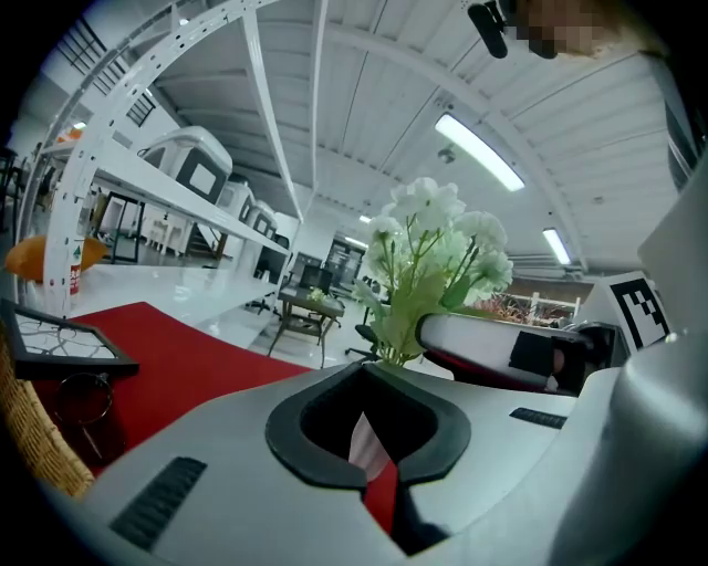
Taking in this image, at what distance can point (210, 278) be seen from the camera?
100.7 cm

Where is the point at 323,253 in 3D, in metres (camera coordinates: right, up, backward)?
(-0.996, 0.816, -4.719)

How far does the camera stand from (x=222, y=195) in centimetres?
58.1

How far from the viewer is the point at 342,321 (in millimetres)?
3544

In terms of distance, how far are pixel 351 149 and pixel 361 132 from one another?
43.8 cm

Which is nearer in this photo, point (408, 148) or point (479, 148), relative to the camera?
point (479, 148)

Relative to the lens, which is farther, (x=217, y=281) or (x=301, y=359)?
(x=301, y=359)

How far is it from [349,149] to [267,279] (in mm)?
2290

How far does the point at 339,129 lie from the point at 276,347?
2.86 metres

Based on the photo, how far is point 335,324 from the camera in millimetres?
3155

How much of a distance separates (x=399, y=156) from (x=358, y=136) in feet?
2.11

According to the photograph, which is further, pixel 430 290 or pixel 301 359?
pixel 301 359

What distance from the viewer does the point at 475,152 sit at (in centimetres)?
115.1

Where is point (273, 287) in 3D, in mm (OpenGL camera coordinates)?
(-877, -63, -1631)

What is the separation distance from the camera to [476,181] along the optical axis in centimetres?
190.1

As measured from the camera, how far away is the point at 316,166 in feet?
9.24

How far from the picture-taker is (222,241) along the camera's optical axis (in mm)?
3602

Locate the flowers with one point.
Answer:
(437,239)
